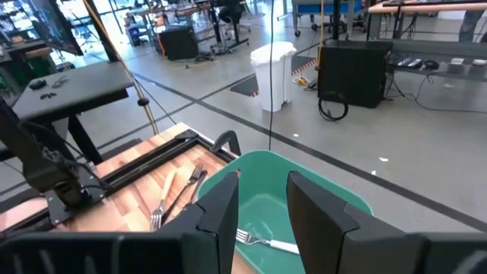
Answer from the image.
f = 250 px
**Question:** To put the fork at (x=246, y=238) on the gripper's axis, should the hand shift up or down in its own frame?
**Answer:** Down.

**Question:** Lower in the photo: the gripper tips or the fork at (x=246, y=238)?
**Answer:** The fork at (x=246, y=238).

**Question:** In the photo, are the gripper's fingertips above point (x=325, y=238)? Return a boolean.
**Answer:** True.

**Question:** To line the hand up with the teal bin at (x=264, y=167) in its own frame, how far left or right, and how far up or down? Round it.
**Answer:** Right 4 cm / down 19 cm.

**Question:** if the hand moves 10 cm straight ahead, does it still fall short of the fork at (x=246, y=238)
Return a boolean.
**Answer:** True

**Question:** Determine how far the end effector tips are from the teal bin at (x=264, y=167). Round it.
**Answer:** About 44 cm.

